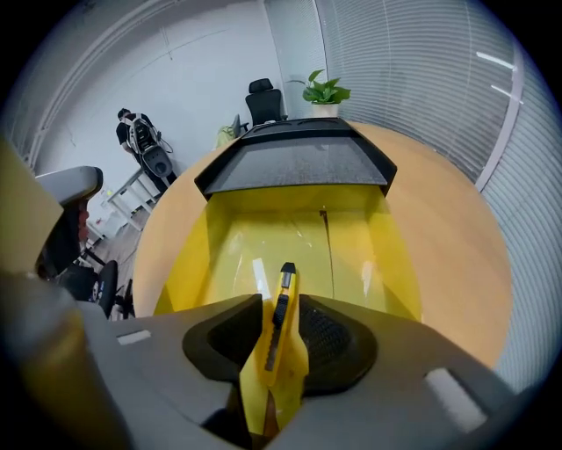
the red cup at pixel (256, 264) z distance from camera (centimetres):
Red cup not visible
yellow utility knife position in the image:
(278, 330)
more remote of the spot at pixel (261, 144) and the spot at pixel (182, 163):
spot at pixel (182, 163)
distance from camera to the tray floor at pixel (291, 238) (centimetres):
16
